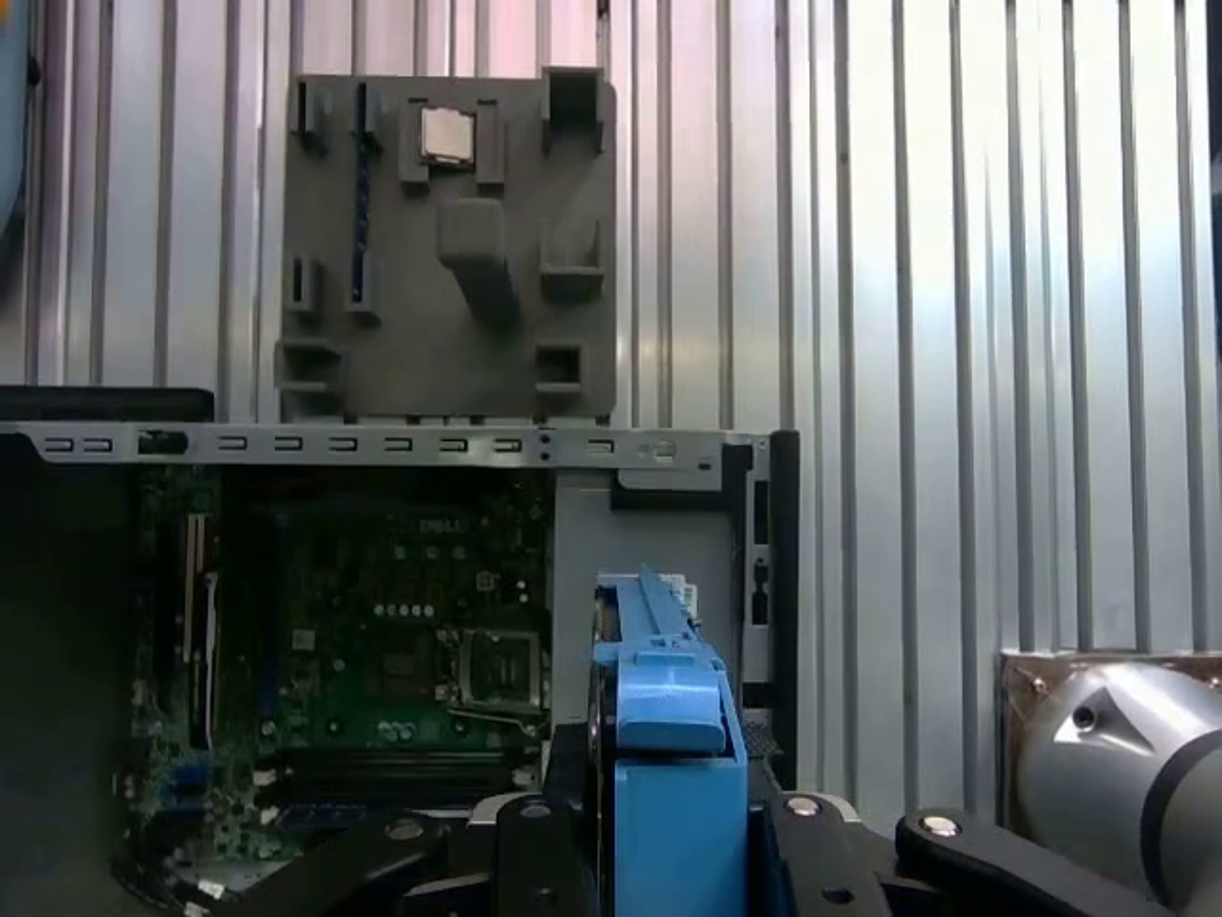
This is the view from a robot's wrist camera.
The small silver chip at [447, 132] measures 0.033 m across.
The small silver chip at [447, 132] sits 0.472 m from the camera.
